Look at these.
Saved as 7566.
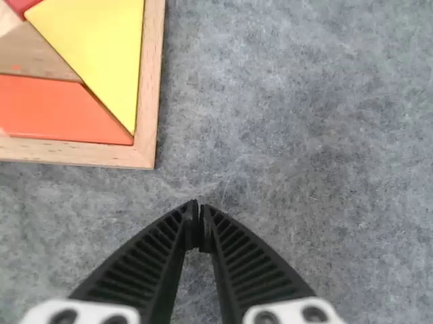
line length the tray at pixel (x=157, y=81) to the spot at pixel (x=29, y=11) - 6.3 centimeters.
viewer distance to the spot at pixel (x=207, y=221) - 11.5 centimeters.
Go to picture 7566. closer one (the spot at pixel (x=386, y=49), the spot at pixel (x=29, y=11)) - The spot at pixel (x=29, y=11).
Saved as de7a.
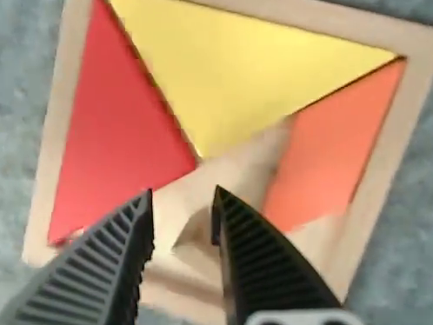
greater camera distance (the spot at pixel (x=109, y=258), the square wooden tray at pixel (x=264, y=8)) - The square wooden tray at pixel (x=264, y=8).
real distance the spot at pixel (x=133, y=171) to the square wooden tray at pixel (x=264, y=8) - 6.9 centimeters.
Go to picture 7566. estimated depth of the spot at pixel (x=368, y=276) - 15.0 centimeters.
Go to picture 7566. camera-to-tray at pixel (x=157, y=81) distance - 14.2 centimeters.
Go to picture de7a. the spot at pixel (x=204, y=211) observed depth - 14.2 centimeters.
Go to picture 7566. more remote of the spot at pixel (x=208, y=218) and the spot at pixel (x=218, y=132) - The spot at pixel (x=218, y=132).
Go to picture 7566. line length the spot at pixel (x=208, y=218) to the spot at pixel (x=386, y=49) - 13.9 centimeters.
